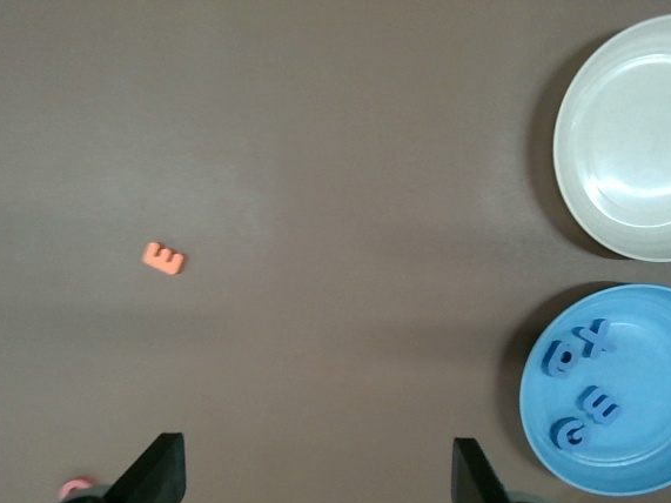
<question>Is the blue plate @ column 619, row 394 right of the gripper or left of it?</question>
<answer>right</answer>
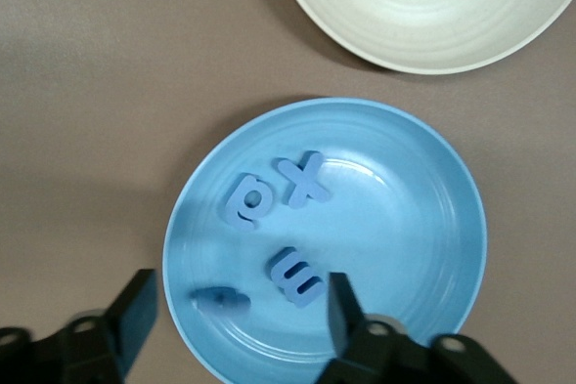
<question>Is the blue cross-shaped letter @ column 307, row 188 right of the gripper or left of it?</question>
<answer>right</answer>
